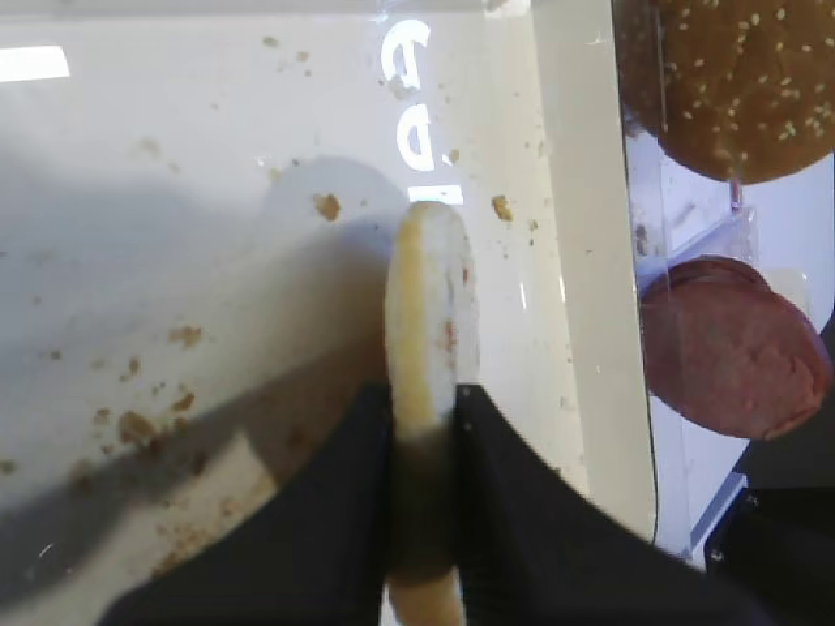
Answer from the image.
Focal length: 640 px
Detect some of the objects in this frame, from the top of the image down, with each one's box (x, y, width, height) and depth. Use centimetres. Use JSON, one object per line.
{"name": "sesame seed bun", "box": [616, 0, 219, 184], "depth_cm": 20.3}
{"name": "white plastic tray", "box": [0, 0, 656, 626], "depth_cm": 13.0}
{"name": "clear plastic container", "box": [613, 0, 221, 562], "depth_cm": 23.0}
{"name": "salami slice", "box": [642, 260, 192, 180], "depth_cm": 23.5}

